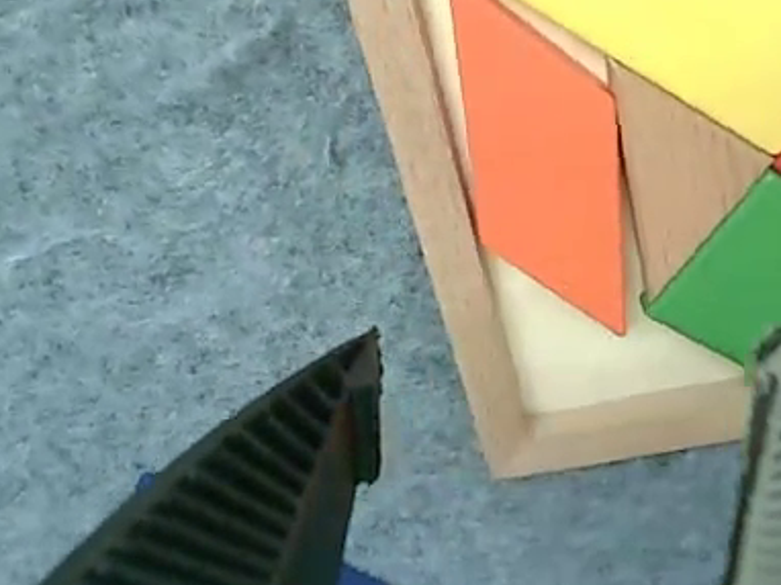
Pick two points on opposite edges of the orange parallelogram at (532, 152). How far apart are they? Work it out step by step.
Physical size ≈ 2.6 cm
Opposite edges: (468, 158), (621, 144)
Apparent size = √((621 − 468)² + (158 − 144)²) = 154 px
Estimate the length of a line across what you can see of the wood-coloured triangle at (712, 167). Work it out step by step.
Physical size ≈ 2.4 cm
Opposite edges: (629, 181), (772, 157)
Apparent size = √((772 − 629)² + (181 − 157)²) = 145 px
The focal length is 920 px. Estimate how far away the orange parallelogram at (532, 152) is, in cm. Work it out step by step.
Distance = focal length × physical size ÷ apparent size = 920 × 2.6 ÷ 154 = 15.5 cm
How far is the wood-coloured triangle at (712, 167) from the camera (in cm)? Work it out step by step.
Distance = focal length × physical size ÷ apparent size = 920 × 2.4 ÷ 145 = 15.2 cm
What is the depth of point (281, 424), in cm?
10.8
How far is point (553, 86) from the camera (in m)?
0.151
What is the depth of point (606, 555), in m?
0.212
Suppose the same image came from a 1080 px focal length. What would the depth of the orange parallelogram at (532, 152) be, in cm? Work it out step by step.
Distance = focal length × physical size ÷ apparent size = 1080 × 2.6 ÷ 154 = 18.2 cm
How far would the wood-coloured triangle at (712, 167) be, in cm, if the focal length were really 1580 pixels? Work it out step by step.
Distance = focal length × physical size ÷ apparent size = 1580 × 2.4 ÷ 145 = 26.2 cm
